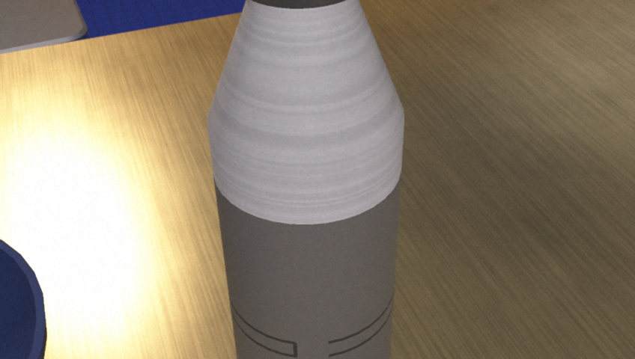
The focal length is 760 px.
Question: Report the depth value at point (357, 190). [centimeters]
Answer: 18.6

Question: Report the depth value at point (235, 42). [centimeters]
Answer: 18.1

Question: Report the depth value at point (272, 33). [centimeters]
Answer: 17.1

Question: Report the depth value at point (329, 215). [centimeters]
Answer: 18.7

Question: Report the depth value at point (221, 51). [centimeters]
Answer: 46.3

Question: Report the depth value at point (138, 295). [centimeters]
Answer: 30.3

